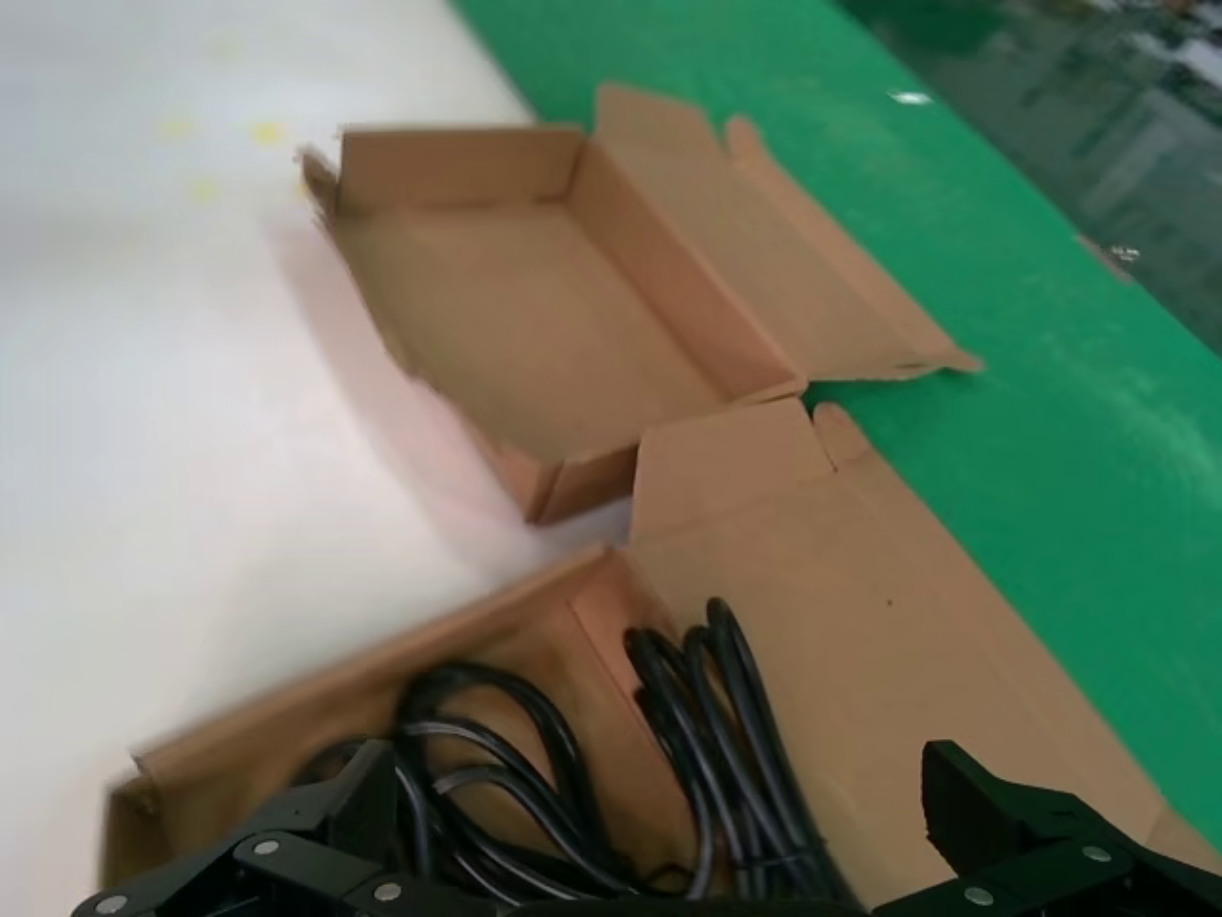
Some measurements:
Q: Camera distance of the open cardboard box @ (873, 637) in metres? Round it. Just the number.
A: 0.36
